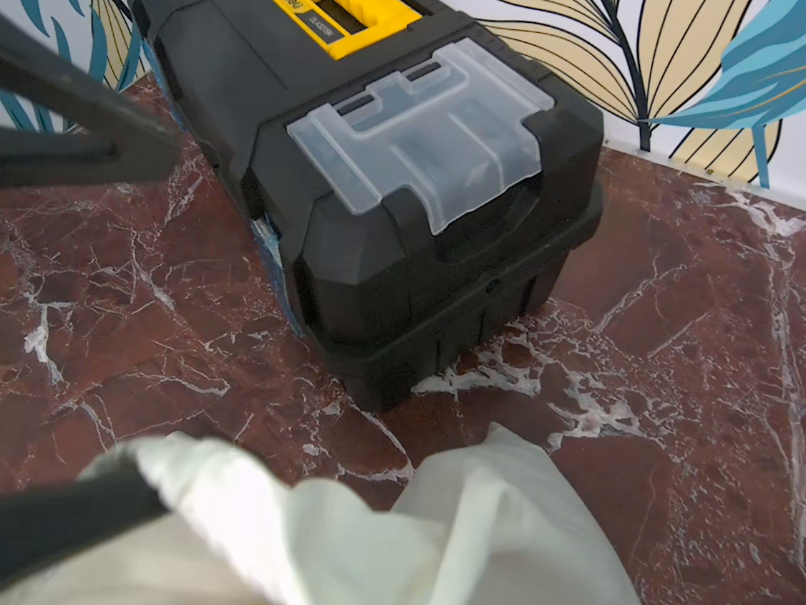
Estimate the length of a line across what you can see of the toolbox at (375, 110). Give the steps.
True span ~ 18.8 cm
Endpoints: (237, 205), (489, 33)
Span in the image = sqrt((489 - 237)**2 + (205 - 33)**2) = 305 px
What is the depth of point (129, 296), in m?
0.450
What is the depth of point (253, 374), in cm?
39.4
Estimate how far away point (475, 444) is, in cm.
34.5
